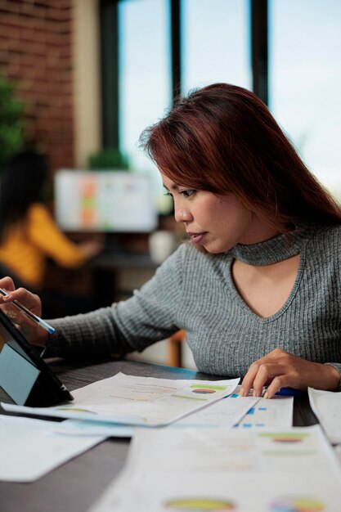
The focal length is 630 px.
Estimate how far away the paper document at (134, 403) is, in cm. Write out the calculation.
Edges: (2, 406), (238, 379)
Physical size ≈ 37.4 cm
Apparent size = √((238 − 2)² + (406 − 379)²) = 238 px
Distance = focal length × physical size ÷ apparent size = 630 × 37.4 ÷ 238 = 99.0 cm
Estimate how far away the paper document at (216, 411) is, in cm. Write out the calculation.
Edges: (171, 427), (259, 399)
Physical size ≈ 13.1 cm
Apparent size = √((259 − 171)² + (427 − 399)²) = 92 px
Distance = focal length × physical size ÷ apparent size = 630 × 13.1 ÷ 92 = 89.7 cm
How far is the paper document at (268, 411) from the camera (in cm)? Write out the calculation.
Edges: (237, 424), (292, 425)
Physical size ≈ 7.9 cm
Apparent size = √((292 − 237)² + (425 − 424)²) = 55 px
Distance = focal length × physical size ÷ apparent size = 630 × 7.9 ÷ 55 = 90.5 cm
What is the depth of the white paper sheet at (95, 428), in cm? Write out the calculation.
Edges: (56, 426), (134, 432)
Physical size ≈ 10.5 cm
Apparent size = √((134 − 56)² + (432 − 426)²) = 78 px
Distance = focal length × physical size ÷ apparent size = 630 × 10.5 ÷ 78 = 84.8 cm
